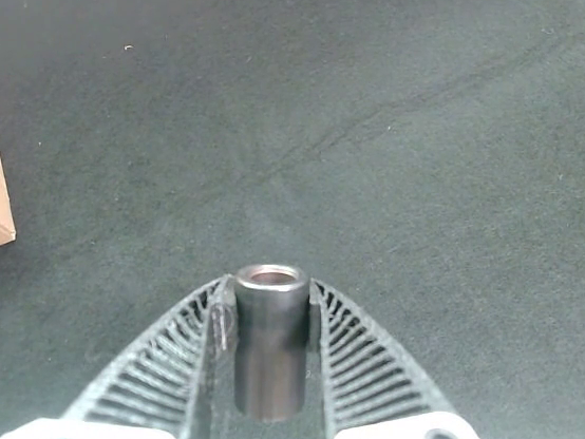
The distance between the lens and point column 173, row 216 is 10.7 inches.
Point column 381, row 262 appears at a camera distance of 9.8 inches.
Of point column 380, row 337 and point column 342, row 278, the one with the larger depth is point column 342, row 278.
The photo places point column 102, row 32 at a depth of 13.7 inches.
